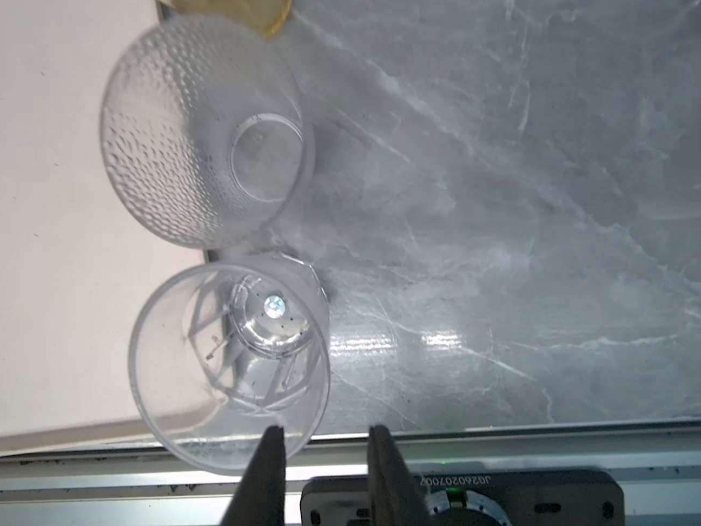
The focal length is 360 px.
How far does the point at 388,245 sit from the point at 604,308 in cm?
13.3

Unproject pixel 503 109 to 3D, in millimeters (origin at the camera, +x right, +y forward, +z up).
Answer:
(88, 211, 84)

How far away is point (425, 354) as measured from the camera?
23.7 cm

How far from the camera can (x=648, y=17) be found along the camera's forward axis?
0.661ft

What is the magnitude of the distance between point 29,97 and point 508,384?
348 millimetres

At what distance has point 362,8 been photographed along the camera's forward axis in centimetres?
20.5

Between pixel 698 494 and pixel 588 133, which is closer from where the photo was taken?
pixel 588 133

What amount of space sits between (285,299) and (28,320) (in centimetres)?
17.9

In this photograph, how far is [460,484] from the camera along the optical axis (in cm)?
23.3

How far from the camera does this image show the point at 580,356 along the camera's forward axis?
0.233 metres

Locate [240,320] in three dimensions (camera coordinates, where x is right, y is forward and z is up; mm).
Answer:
(-73, 237, -34)

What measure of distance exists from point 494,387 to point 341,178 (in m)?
0.155

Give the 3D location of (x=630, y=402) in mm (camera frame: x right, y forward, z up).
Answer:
(169, 237, -78)

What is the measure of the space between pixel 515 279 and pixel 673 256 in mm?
89

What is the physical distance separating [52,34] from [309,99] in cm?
16.7

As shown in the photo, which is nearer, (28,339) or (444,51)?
(444,51)

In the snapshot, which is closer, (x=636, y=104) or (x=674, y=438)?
(x=636, y=104)

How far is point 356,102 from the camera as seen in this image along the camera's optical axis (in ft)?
0.700

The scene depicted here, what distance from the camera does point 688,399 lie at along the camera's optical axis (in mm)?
235

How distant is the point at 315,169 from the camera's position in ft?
0.723

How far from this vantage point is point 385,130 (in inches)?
8.48
